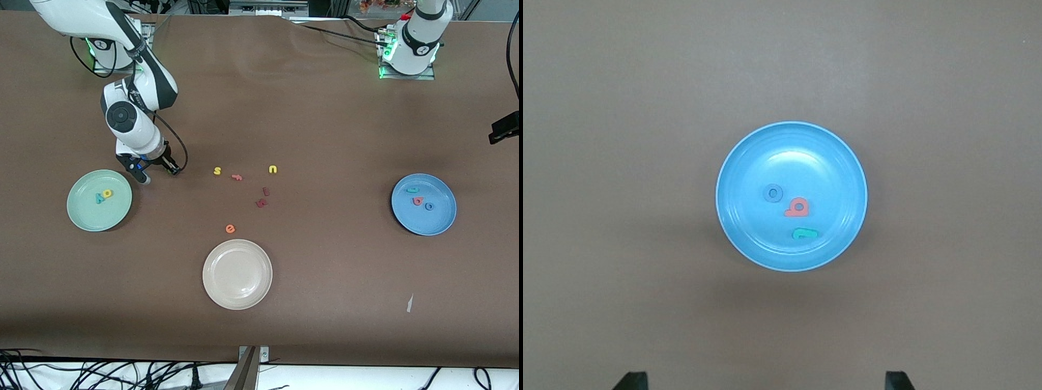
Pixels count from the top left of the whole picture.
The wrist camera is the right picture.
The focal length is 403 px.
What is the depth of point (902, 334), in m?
0.595
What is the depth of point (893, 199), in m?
0.553
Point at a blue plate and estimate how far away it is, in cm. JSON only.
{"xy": [791, 197], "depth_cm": 54.3}
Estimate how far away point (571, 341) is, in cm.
58.5
